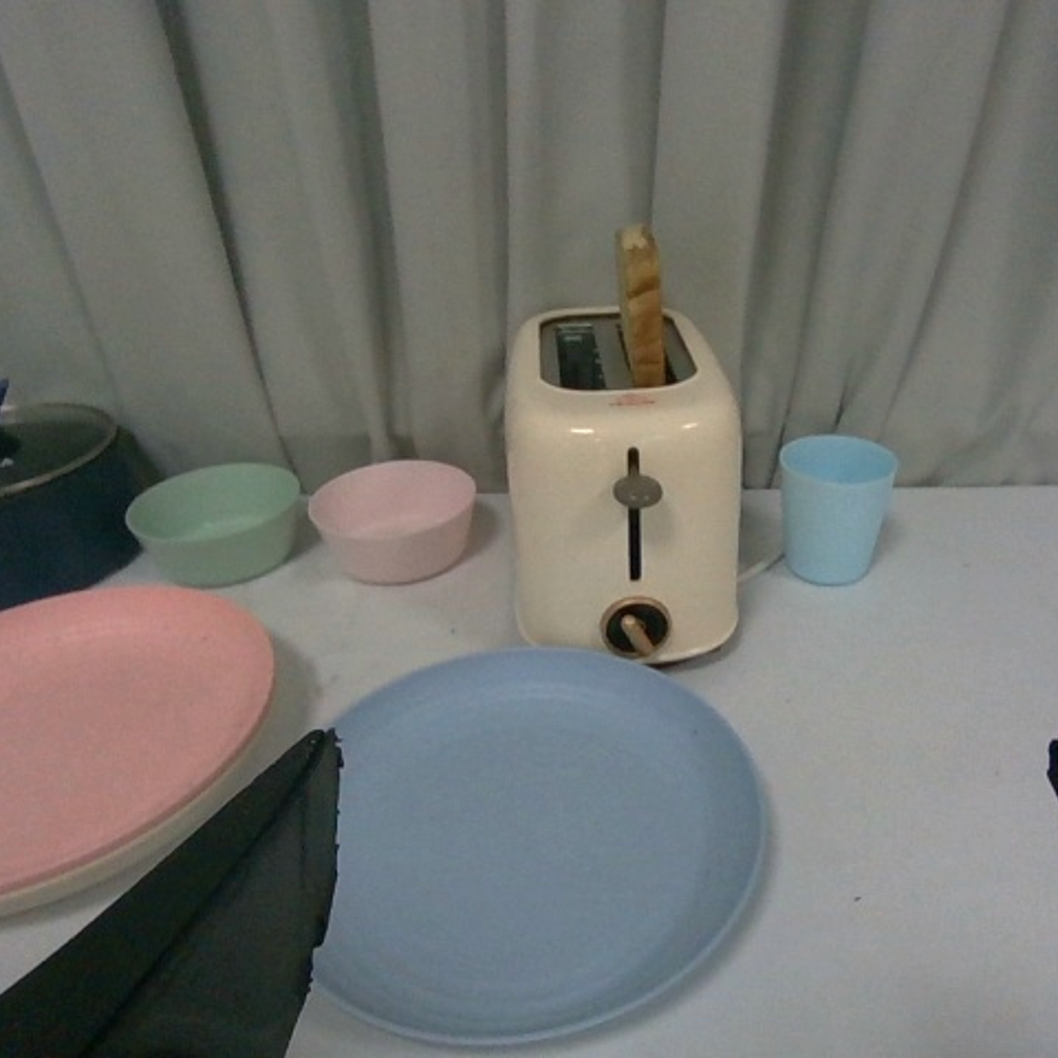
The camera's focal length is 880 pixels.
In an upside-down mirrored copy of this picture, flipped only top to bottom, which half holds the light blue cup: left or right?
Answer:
right
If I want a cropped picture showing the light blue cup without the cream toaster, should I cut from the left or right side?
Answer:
left
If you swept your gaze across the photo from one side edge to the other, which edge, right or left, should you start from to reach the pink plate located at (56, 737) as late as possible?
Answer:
right
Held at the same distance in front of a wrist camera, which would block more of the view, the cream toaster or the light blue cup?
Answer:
the cream toaster
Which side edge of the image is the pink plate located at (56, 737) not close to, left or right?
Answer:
right
